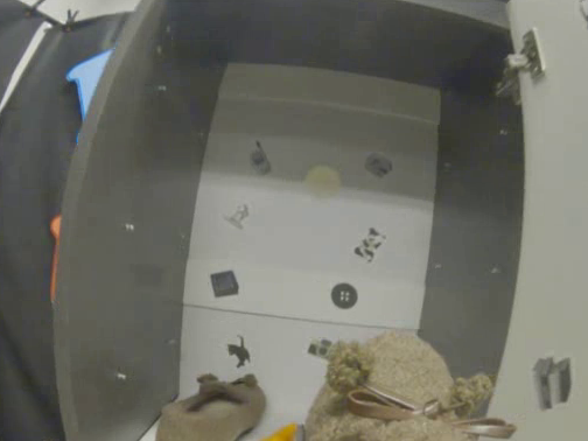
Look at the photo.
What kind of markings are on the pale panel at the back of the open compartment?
It has small, dark pictures scattered across it, including a round four-hole button.
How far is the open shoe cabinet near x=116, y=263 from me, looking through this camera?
I'd estimate 32 cm.
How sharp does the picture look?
Soft and slightly blurry
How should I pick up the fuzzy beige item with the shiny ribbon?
Grip its soft body gently and avoid pulling on the ribbon.
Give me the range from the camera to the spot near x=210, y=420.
Approximately 31 cm.
